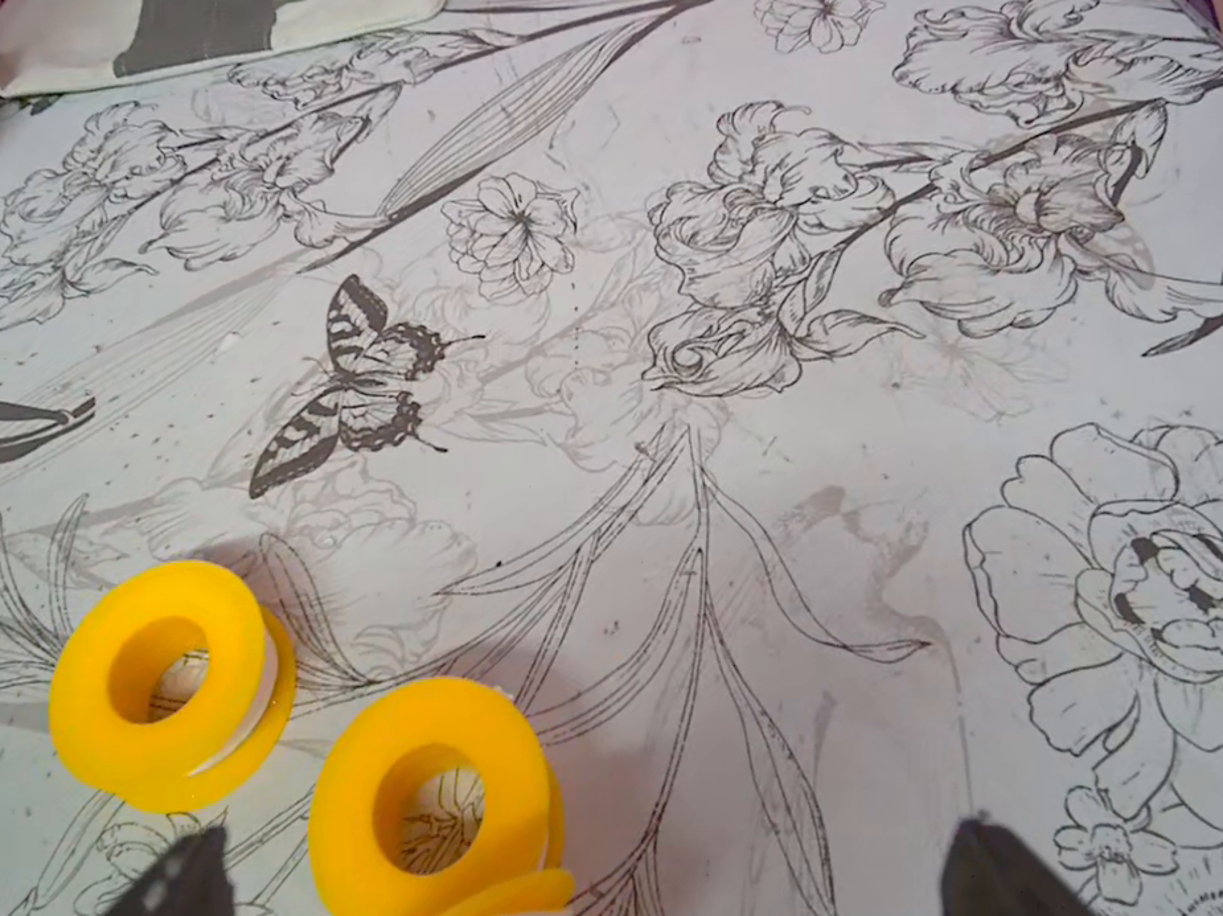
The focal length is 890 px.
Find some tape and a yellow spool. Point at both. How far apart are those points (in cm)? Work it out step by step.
Tape: pixel (181, 758), depth ≈ 22.6 cm
Yellow spool: pixel (446, 725), depth ≈ 22.3 cm
Difference across the image ≈ 6.8 cm
Depth difference = 22.6 - 22.3 = 0.3 cm
Distance = sqrt(difference across the image^2 + depth difference^2) = sqrt(6.8^2 + 0.3^2) = 6.8 cm
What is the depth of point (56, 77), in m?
0.435
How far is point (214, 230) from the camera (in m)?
0.372
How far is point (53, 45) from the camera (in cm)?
45.2
